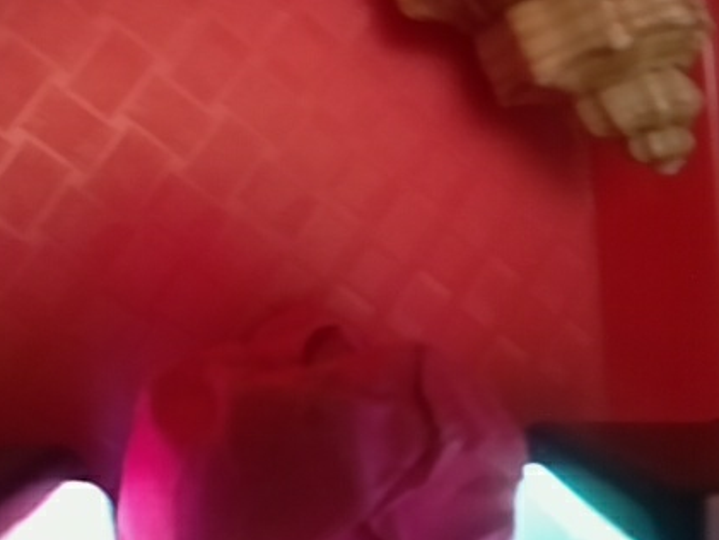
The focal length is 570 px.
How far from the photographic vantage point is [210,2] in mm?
66

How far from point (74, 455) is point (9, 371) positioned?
0.041 ft

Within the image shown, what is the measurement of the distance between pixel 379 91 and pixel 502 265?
3.0 cm

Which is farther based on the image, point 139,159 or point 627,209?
point 627,209

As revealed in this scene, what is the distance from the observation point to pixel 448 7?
66 mm

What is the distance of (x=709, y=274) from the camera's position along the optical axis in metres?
0.079

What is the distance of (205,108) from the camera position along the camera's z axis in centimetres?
6.7

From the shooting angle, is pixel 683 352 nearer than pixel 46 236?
No

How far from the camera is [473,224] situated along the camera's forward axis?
0.081 m

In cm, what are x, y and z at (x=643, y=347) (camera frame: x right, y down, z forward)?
(4.2, 1.1, 8.7)

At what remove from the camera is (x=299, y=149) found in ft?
0.234

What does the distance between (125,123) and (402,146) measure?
0.036 metres

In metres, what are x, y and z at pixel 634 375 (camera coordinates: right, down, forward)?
(0.041, 0.016, 0.088)

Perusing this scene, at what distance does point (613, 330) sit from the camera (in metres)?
0.089

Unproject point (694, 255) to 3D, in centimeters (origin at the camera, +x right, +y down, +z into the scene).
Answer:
(4.5, -0.2, 8.0)

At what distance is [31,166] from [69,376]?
0.082ft

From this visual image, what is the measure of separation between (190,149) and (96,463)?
40 mm

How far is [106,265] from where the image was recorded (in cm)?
6.3

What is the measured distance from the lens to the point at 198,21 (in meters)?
0.066
